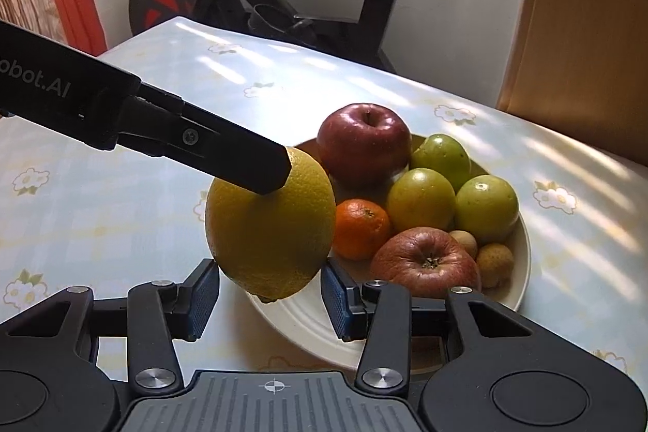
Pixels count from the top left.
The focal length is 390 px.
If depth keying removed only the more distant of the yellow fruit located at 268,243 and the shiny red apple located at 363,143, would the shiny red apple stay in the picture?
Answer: No.
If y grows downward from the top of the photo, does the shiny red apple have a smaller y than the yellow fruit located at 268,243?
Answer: Yes.
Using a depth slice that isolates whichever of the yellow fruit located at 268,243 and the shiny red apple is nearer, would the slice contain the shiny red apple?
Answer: No.
